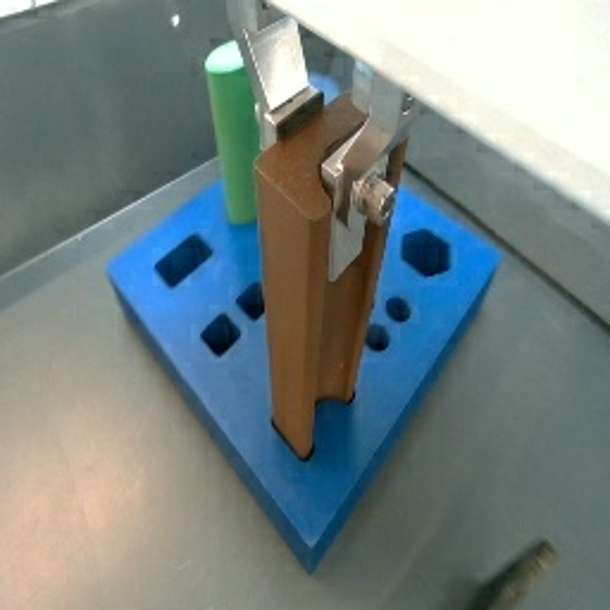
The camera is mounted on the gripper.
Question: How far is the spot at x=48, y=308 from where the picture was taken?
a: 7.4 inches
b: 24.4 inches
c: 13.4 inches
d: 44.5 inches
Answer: c

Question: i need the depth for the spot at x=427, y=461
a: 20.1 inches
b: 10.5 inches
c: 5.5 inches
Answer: b

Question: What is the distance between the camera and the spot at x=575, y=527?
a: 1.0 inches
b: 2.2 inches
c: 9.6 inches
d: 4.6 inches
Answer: c

